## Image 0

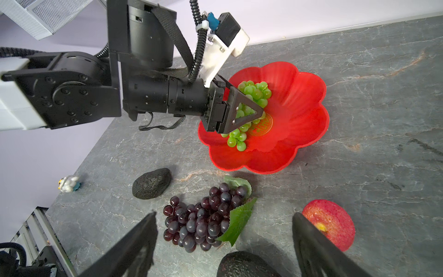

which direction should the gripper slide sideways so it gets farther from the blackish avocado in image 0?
Right
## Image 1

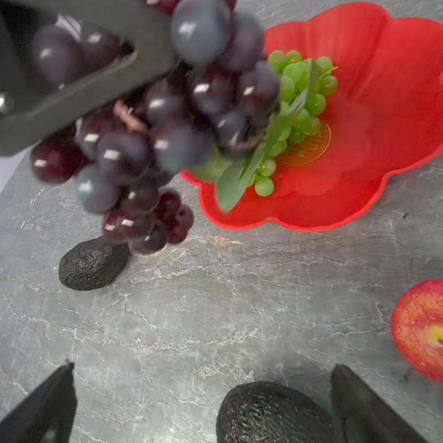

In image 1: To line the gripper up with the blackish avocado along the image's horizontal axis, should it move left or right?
Left
